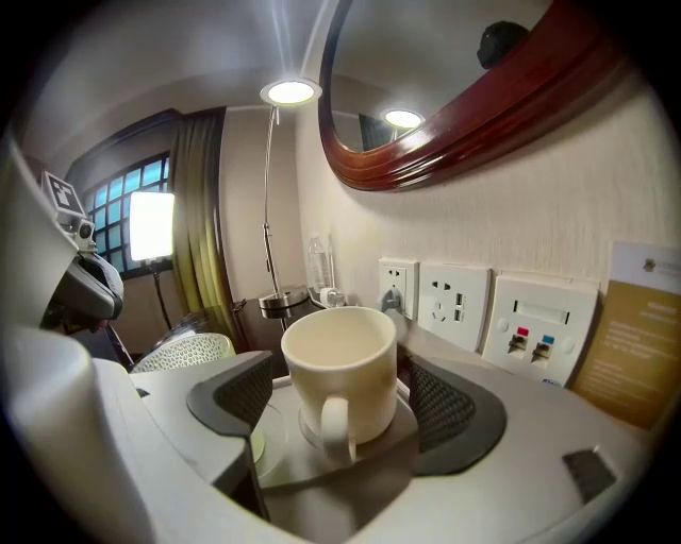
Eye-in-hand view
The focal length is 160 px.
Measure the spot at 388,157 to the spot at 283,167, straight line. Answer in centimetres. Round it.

approximately 122 cm

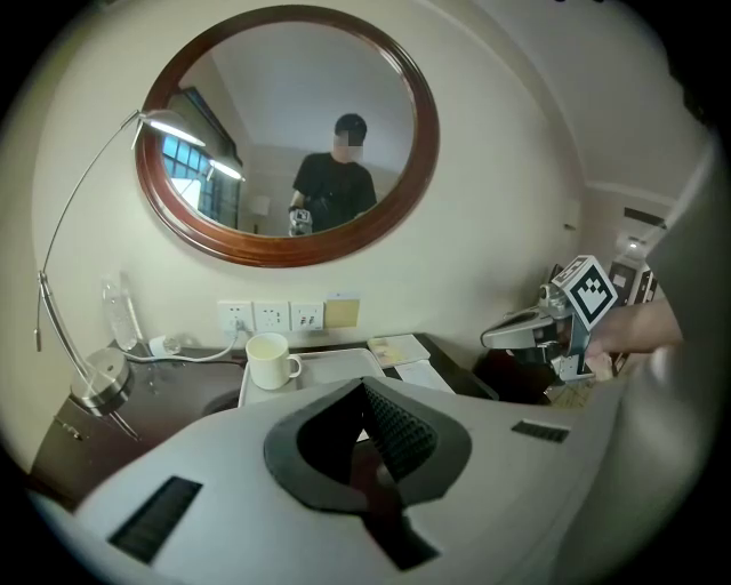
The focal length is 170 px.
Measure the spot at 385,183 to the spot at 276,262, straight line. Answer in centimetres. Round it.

approximately 33 cm

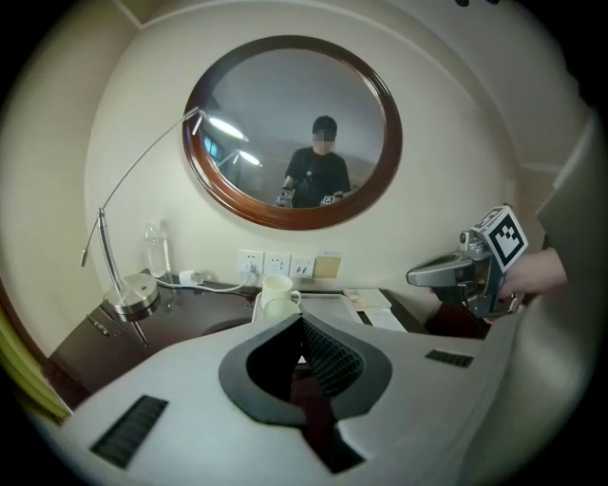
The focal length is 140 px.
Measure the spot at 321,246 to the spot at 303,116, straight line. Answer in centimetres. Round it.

approximately 46 cm

